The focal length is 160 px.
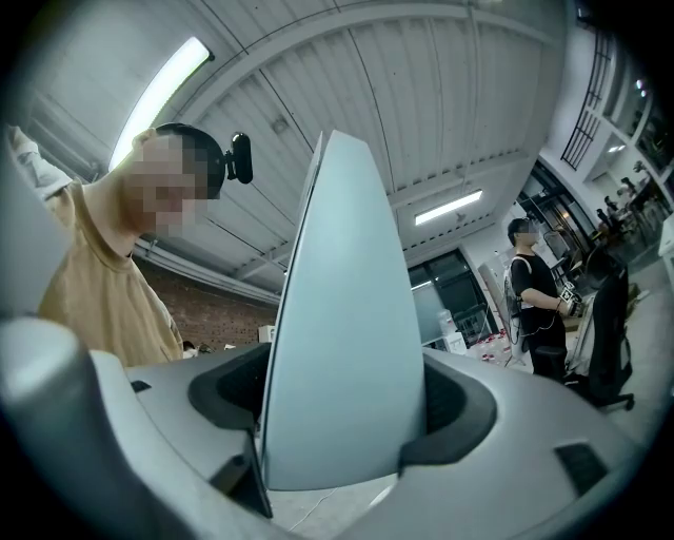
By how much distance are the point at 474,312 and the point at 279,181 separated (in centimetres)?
453.6

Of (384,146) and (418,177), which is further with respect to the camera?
(418,177)

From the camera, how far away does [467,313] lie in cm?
300.6

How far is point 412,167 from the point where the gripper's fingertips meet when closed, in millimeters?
2404

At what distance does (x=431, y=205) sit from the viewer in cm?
250.9

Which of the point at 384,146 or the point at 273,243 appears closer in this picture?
the point at 384,146

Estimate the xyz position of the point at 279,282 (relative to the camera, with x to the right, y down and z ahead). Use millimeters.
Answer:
(-1299, 319, 3568)

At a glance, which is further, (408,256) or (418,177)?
(408,256)

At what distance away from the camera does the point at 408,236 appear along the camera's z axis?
3.289m

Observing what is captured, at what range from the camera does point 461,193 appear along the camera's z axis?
221.2 centimetres

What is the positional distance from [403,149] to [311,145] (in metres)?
1.086

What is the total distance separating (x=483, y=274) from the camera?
2649 mm

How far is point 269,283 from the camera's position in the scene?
3492mm

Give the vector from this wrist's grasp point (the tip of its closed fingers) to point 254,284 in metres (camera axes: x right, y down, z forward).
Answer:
(-1.835, 0.306, 3.266)

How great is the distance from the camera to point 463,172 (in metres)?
1.786

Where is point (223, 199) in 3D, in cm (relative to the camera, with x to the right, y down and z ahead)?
(-133.8, -81.9, 159.1)

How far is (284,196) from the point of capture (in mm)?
1826

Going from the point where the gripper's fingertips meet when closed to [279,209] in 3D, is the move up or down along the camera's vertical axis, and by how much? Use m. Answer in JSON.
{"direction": "up", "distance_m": 0.834}

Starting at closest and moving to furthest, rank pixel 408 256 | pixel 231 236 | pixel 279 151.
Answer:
1. pixel 279 151
2. pixel 231 236
3. pixel 408 256

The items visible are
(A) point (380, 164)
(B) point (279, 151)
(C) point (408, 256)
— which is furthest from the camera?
(C) point (408, 256)

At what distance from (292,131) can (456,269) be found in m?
4.378

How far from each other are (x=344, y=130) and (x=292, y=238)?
1.724 m

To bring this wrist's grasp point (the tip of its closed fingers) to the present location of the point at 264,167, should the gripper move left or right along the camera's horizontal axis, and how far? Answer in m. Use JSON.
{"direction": "left", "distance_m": 0.741}

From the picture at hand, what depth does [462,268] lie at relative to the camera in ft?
11.251

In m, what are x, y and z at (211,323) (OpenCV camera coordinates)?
(-2.082, 0.918, 2.190)

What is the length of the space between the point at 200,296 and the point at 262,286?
1.490 meters

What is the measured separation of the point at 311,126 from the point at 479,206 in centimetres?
382.4
